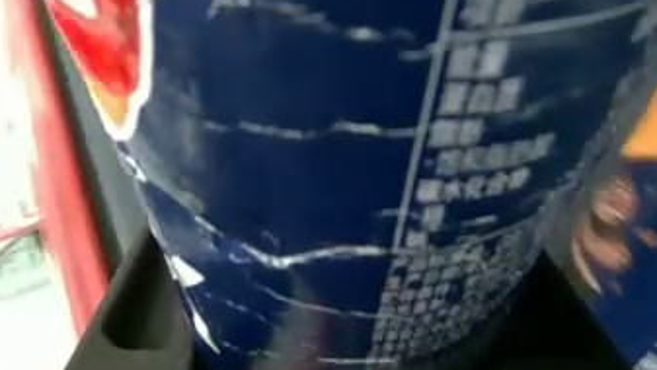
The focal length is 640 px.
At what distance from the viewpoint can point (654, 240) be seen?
18.4 centimetres

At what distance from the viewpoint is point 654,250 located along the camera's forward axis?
18.5cm

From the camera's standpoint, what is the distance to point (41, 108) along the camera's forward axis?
28.0 centimetres

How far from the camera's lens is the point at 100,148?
26.6 centimetres

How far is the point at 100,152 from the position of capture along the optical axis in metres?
0.265

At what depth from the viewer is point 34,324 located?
1.062 m
